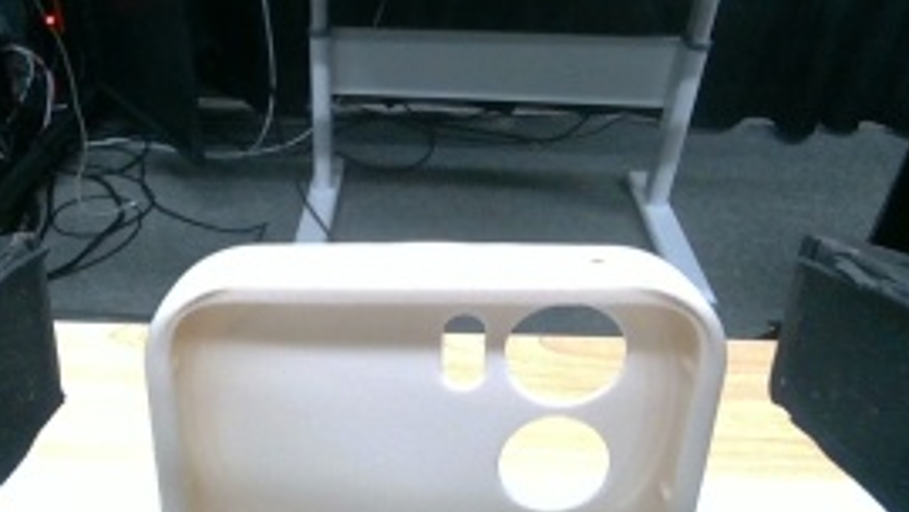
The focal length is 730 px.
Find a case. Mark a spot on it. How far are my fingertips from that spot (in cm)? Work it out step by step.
Where the fingertips would meet: at (409, 281), depth ≈ 11.2 cm
Case: at (415, 500), depth ≈ 12.1 cm
Ahead = object depth - fingertip depth = 12.1 - 11.2 = 0.9 cm
Right of the fingertips ≈ 0.2 cm
Down from the fingertips ≈ 3.7 cm
Straight-line distance = √(ahead² + right² + down²) = √(0.9² + 0.2² + 3.7²) = 3.8 cm
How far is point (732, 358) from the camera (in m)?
0.339
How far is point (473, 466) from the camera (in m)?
0.118
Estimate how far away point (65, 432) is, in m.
0.295
